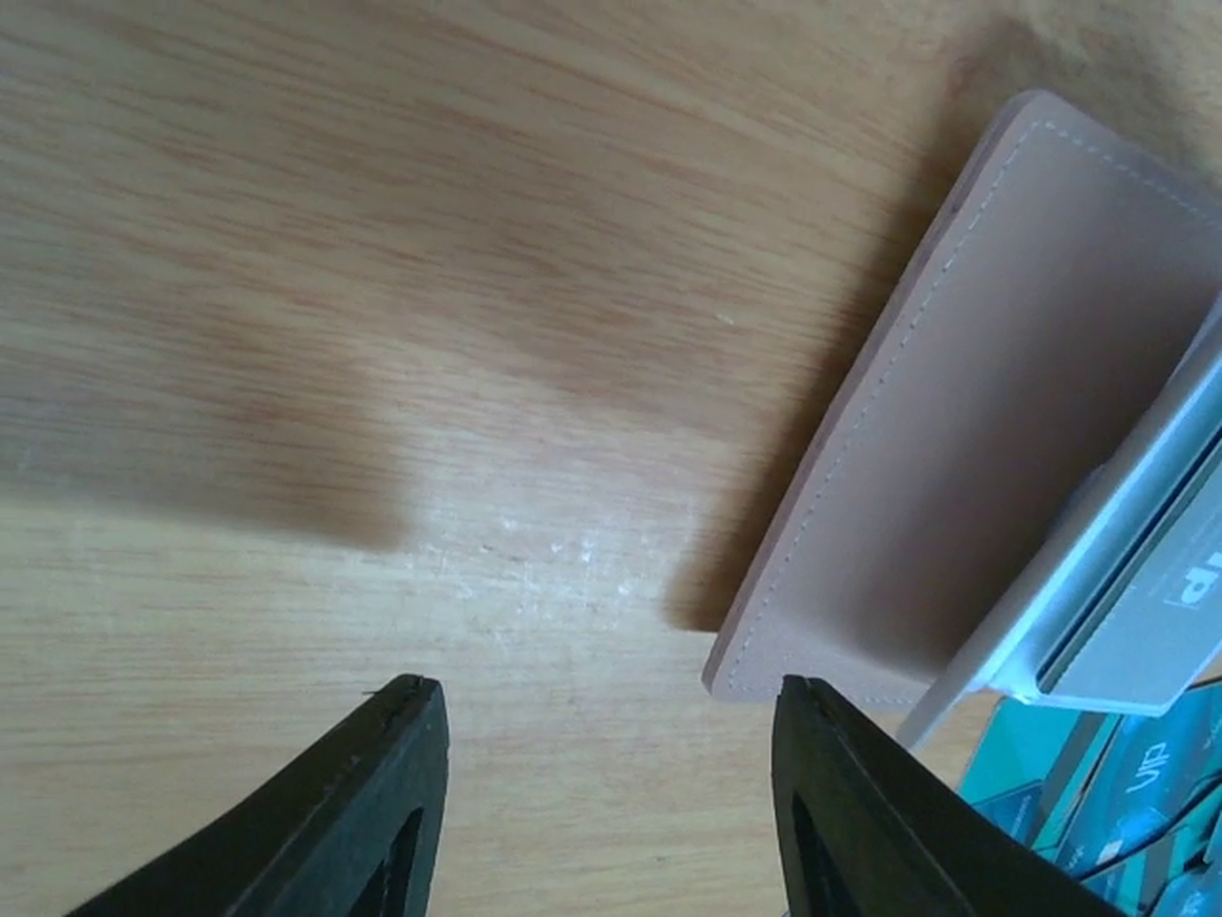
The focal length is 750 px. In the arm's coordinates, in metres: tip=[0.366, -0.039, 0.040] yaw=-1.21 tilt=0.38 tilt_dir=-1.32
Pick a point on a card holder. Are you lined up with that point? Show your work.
Card holder: pixel (1062, 277)
Going straight down, the gripper lands at: (541, 577)
Error right in the image ≈ 0.089 m
Error up in the image ≈ 0.042 m
Image right, in the arm's axes = (cos(yaw), sin(yaw)) = (cos(-1.21), sin(-1.21)) = (0.353, -0.936)
Image up, in the arm's axes = (-sin(yaw), cos(yaw)) = (0.936, 0.353)
Move = error right * image right + error up * image up = 0.089 * (0.353, -0.936) + 0.042 * (0.936, 0.353) = (0.071, -0.068) m
Goal = tip + move = (0.366, -0.039) + (0.071, -0.068) = (0.437, -0.107) m
Distance to move = sqrt(0.071^2 + (-0.068)^2) = 0.098 m
Lined up (within 0.02 m)? 0.098 >= 0.02, so no
